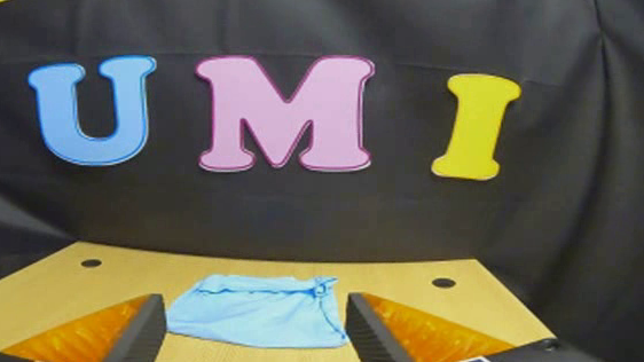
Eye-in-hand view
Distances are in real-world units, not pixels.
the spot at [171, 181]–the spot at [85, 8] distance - 0.557 metres
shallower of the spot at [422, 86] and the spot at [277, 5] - the spot at [277, 5]
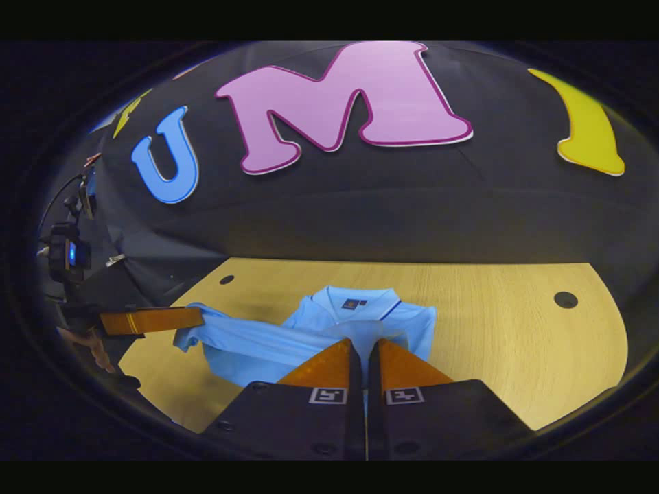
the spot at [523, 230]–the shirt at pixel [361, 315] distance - 0.374 metres
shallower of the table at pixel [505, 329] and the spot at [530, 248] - the table at pixel [505, 329]
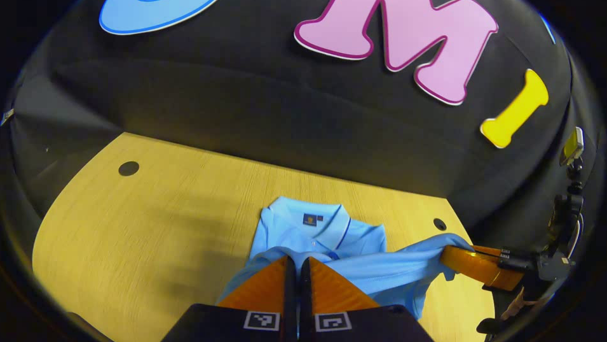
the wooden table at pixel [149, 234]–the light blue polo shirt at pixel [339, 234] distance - 0.349 metres
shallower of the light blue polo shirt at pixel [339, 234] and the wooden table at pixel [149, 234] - the wooden table
